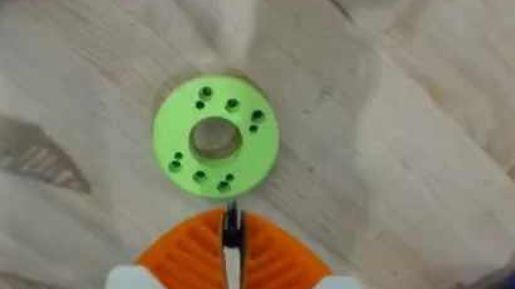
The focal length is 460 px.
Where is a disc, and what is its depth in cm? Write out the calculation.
Position in the image: (216, 171)
Edge pixels: (153, 136), (278, 136)
Apparent size = 278 - 153 = 125 px
Actual size ~ 8.7 cm
Distance from the camera = focal length * actual size / apparent size = 460 * 8.7 / 125 = 32.0 cm
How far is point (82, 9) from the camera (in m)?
0.301
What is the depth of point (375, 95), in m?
0.326
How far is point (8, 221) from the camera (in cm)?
37.5
